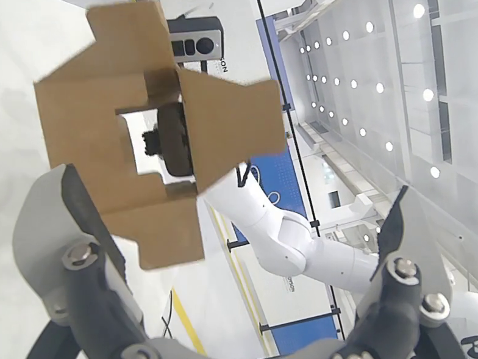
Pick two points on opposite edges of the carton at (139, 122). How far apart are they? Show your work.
Real size ≈ 10.1 cm
Opposite edges: (62, 65), (216, 180)
Size in pixels = sqrt((216 - 62)^2 + (180 - 65)^2) = 192 px
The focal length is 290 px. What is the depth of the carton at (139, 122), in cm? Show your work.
Depth = focal length * real size / size in pixels = 290 * 10.1 / 192 = 15.3 cm
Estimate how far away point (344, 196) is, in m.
6.551
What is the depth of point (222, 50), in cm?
29.5
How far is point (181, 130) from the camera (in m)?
0.220
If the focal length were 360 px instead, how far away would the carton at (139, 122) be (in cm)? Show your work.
Depth = focal length * real size / size in pixels = 360 * 10.1 / 192 = 18.9 cm
